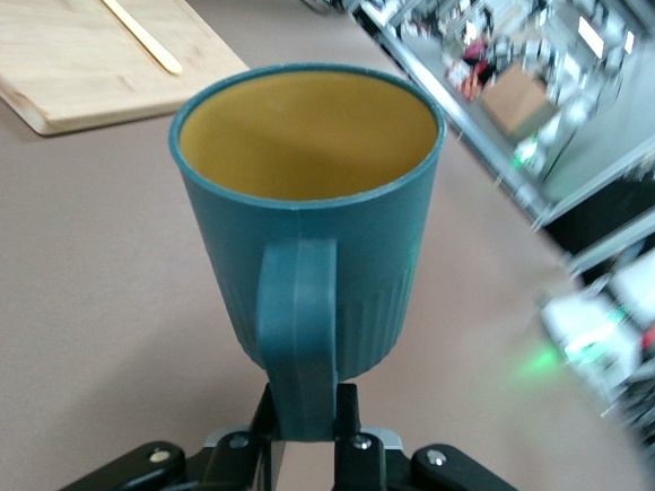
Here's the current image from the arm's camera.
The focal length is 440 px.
Q: whether the spot at pixel [453, 472] is farther from the viewer than the board near [75, 58]
(Y/N)
Don't guess: give 'not visible' if it isn't shown.
A: N
Q: Which of the spot at pixel [527, 285] and the cup near [312, 227] is at the front, depth-wise? Don't guess: give 'not visible' if it isn't shown.
A: the cup near [312, 227]
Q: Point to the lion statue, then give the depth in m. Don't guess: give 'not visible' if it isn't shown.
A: not visible
Q: Point to a handle. Don't guess: give 'not visible' if it isn't shown.
A: [298, 352]
